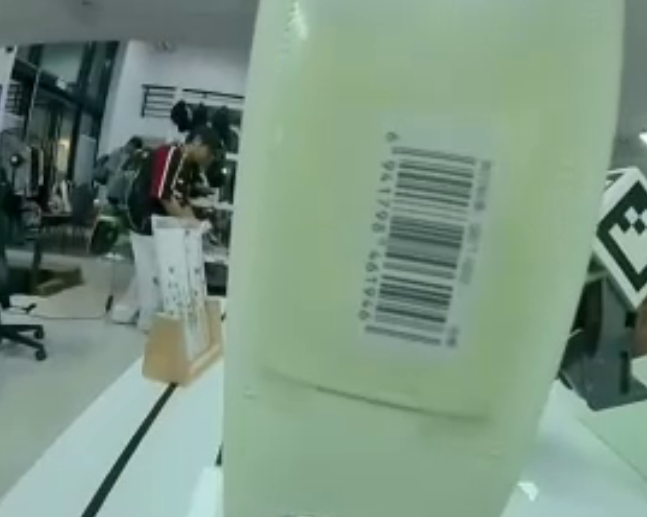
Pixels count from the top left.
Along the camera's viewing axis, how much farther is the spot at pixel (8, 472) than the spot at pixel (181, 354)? 667 mm
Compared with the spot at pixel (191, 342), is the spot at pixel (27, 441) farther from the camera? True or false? true
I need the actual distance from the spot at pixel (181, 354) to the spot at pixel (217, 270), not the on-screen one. 2746 mm
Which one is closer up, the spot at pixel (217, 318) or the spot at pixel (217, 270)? the spot at pixel (217, 318)
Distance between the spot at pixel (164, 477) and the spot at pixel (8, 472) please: 1485 mm
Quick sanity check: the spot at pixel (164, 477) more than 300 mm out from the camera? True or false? false
